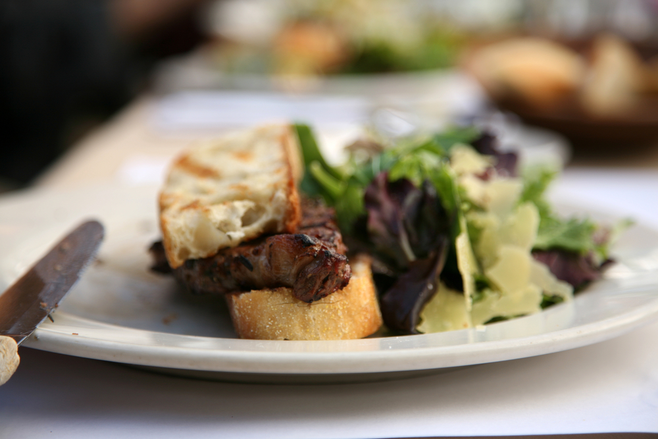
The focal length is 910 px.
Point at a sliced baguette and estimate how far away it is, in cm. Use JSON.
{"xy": [313, 316], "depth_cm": 35.2}
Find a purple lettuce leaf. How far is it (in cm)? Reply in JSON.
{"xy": [404, 220], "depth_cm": 40.3}
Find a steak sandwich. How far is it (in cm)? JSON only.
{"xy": [261, 242], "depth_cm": 37.0}
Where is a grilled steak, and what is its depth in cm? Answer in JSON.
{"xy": [273, 261], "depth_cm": 35.0}
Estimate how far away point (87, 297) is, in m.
0.40
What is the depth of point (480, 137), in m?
0.47
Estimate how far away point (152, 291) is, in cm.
41.6
